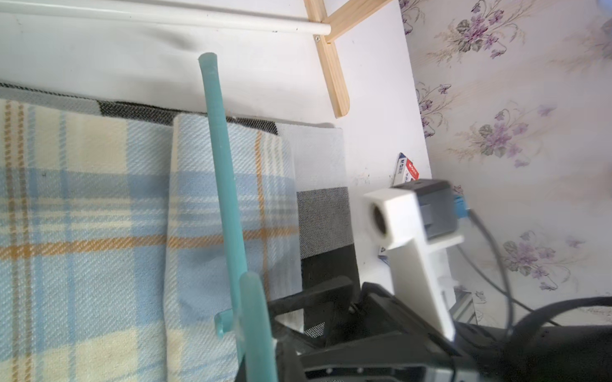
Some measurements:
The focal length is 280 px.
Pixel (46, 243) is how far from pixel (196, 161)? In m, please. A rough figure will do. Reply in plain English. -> A string stretched from pixel (196, 161) to pixel (46, 243) would measure 0.11 metres.
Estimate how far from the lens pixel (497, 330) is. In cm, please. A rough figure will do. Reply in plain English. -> Looking through the camera, pixel (497, 330) is about 21 centimetres away.
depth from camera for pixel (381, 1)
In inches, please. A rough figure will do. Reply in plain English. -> From the lens, pixel (381, 1) is about 14 inches away.
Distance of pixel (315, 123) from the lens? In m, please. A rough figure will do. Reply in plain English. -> Pixel (315, 123) has a depth from the camera of 0.38 metres.
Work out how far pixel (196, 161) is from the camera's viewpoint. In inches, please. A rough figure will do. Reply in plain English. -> Pixel (196, 161) lies at roughly 8 inches from the camera.
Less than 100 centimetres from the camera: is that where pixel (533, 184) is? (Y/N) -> Y.
